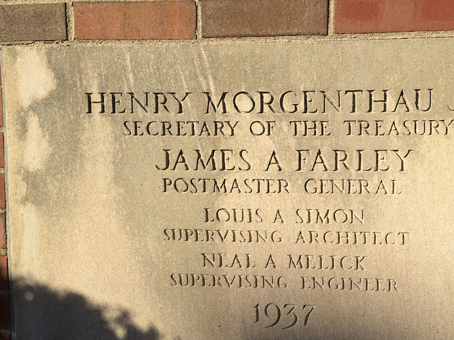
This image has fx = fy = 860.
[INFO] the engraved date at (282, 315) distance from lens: 137 cm
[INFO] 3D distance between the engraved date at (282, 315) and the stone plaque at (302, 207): 18 cm
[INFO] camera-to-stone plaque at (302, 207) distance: 133 cm
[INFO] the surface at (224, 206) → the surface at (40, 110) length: 33 cm
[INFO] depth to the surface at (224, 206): 135 cm
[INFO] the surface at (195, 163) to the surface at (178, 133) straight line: 5 cm
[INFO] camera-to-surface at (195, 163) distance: 134 cm
